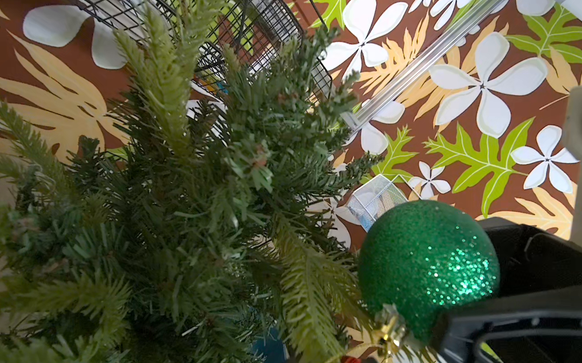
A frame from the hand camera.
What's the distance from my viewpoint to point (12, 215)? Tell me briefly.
The camera is 12.7 cm from point (12, 215).
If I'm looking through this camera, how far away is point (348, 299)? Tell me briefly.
Estimated at 13.3 cm.
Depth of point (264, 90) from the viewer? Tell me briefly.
14.4 cm from the camera.
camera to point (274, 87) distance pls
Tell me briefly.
Estimated at 14.3 cm.
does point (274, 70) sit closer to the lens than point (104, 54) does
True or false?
True.
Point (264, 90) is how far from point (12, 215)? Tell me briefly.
Around 10.8 cm.
